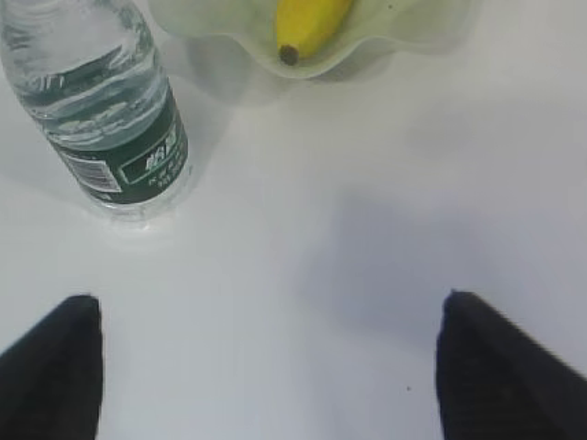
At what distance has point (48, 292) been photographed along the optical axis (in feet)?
1.091

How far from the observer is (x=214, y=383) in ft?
1.029

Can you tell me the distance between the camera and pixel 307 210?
13.69 inches

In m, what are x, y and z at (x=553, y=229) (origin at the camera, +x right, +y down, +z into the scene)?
(0.127, 0.004, 0.341)

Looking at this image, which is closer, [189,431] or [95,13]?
[95,13]

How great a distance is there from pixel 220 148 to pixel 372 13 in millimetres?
127

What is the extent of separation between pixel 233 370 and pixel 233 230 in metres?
0.069

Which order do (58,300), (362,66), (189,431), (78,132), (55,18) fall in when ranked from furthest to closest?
(362,66), (58,300), (189,431), (78,132), (55,18)

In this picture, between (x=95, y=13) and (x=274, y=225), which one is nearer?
(x=95, y=13)

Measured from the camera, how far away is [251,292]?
330 mm

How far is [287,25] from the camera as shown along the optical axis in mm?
348

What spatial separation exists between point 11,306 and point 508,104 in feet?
0.915

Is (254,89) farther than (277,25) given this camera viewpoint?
Yes

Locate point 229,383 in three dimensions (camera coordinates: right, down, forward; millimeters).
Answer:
(-29, 74, 313)

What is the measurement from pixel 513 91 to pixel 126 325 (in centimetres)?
24.0

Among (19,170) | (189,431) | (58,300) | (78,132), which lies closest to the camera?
(78,132)

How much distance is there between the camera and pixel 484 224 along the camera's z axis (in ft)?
1.125

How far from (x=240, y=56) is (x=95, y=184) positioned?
0.433 feet

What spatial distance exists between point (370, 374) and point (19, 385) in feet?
0.792

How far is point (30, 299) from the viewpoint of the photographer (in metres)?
0.331

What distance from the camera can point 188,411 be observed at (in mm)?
309

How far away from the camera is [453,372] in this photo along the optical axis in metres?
0.113

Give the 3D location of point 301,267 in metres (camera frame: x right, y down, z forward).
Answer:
(0.004, 0.023, 0.335)
